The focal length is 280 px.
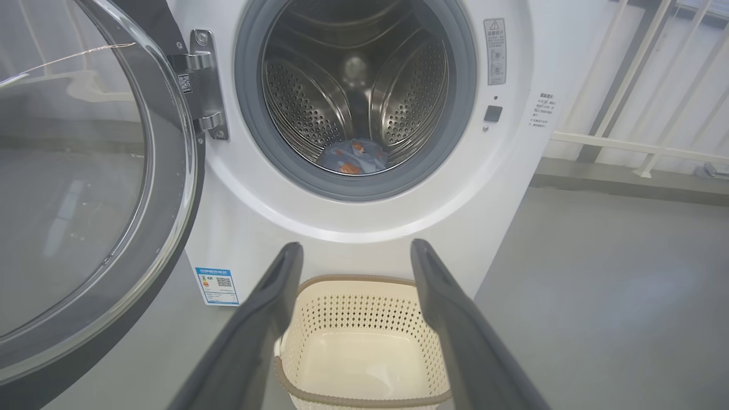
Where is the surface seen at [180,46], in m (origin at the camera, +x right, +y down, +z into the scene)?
(-0.191, -0.160, 0.278)

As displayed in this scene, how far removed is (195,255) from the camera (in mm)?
485

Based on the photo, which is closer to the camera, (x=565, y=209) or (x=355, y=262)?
(x=355, y=262)

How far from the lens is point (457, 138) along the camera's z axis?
405 millimetres

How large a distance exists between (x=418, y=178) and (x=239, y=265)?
0.35 m

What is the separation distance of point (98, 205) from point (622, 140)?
184.0 cm

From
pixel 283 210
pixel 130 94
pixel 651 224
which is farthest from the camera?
pixel 651 224

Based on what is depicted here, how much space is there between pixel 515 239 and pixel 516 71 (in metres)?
0.68

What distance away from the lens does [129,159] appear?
9.63 inches

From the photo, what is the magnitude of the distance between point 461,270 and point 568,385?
0.964ft

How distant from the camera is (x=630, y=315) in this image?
66.1 centimetres

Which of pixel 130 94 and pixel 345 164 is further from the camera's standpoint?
pixel 345 164

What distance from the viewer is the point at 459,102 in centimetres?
37.8

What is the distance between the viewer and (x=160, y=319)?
540 millimetres

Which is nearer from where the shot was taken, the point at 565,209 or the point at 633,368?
the point at 633,368

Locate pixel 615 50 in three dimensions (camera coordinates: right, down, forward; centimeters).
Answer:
(105.7, -63.3, 110.5)

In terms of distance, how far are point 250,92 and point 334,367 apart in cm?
48.0

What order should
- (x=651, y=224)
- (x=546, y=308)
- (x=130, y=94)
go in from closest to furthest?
1. (x=130, y=94)
2. (x=546, y=308)
3. (x=651, y=224)

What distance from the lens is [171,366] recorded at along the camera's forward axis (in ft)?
1.54

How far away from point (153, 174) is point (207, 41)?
17.2 cm

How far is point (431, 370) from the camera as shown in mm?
486

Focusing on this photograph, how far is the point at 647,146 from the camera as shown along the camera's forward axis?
1285mm

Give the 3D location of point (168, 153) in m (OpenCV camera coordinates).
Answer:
(-0.192, -0.046, 0.267)
